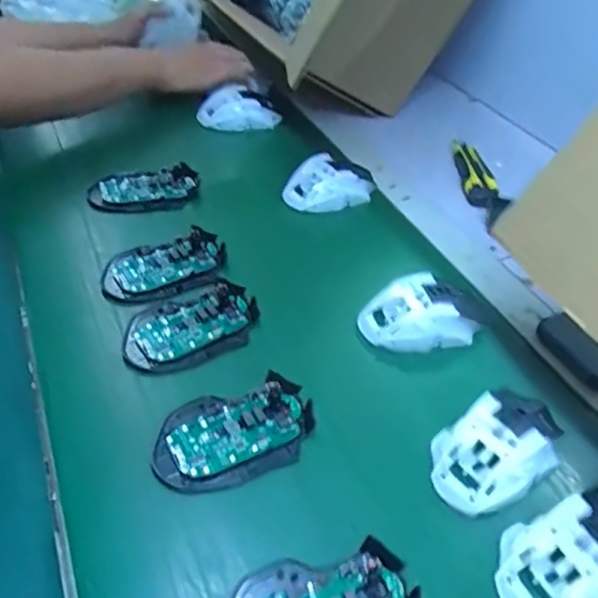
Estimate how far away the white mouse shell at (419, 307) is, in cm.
51.9
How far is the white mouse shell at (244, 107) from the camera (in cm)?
79.5
